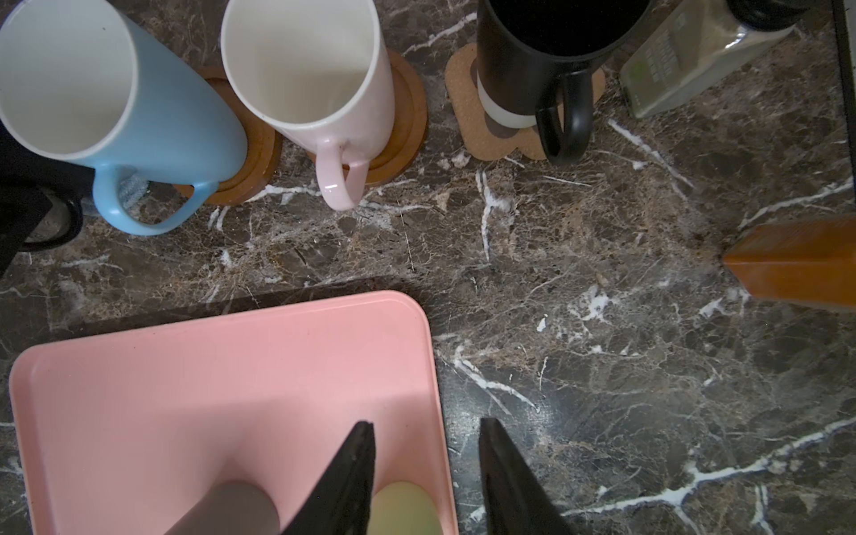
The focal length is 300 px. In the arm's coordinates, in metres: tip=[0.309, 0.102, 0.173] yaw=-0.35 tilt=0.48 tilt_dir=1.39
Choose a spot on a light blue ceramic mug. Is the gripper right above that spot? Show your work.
Light blue ceramic mug: pixel (105, 104)
Where the gripper would land: (441, 329)
Gap right in the image ≈ -0.221 m
Gap up in the image ≈ 0.154 m
Image right, in the arm's axes = (cos(yaw), sin(yaw)) = (cos(-0.35), sin(-0.35)) = (0.939, -0.343)
Image up, in the arm's axes = (-sin(yaw), cos(yaw)) = (0.343, 0.939)
Move = gap right · image right + gap up · image up = -0.221 · (0.939, -0.343) + 0.154 · (0.343, 0.939) = (-0.155, 0.220) m
New position = tip + move = (0.309, 0.102) + (-0.155, 0.220) = (0.154, 0.322) m
Length of the move = √((-0.155)² + 0.220²) = 0.269 m
Lined up (within 0.02 m)? 0.269 ≥ 0.02, so no
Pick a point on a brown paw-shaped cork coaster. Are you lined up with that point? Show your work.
Brown paw-shaped cork coaster: pixel (491, 140)
Where the gripper would land: (441, 329)
Gap right in the image ≈ 0.043 m
Gap up in the image ≈ 0.148 m
Image right, in the arm's axes = (cos(yaw), sin(yaw)) = (cos(-0.35), sin(-0.35)) = (0.939, -0.343)
Image up, in the arm's axes = (-sin(yaw), cos(yaw)) = (0.343, 0.939)
Move = gap right · image right + gap up · image up = 0.043 · (0.939, -0.343) + 0.148 · (0.343, 0.939) = (0.091, 0.124) m
New position = tip + move = (0.309, 0.102) + (0.091, 0.124) = (0.400, 0.226) m
Length of the move = √(0.091² + 0.124²) = 0.154 m
Lined up (within 0.02 m)? 0.154 ≥ 0.02, so no
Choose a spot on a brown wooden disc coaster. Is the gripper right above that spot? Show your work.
Brown wooden disc coaster: pixel (393, 160)
Where the gripper would land: (441, 329)
Gap right in the image ≈ -0.038 m
Gap up in the image ≈ 0.132 m
Image right, in the arm's axes = (cos(yaw), sin(yaw)) = (cos(-0.35), sin(-0.35)) = (0.939, -0.343)
Image up, in the arm's axes = (-sin(yaw), cos(yaw)) = (0.343, 0.939)
Move = gap right · image right + gap up · image up = -0.038 · (0.939, -0.343) + 0.132 · (0.343, 0.939) = (0.010, 0.137) m
New position = tip + move = (0.309, 0.102) + (0.010, 0.137) = (0.319, 0.239) m
Length of the move = √(0.010² + 0.137²) = 0.137 m
Lined up (within 0.02 m)? 0.137 ≥ 0.02, so no
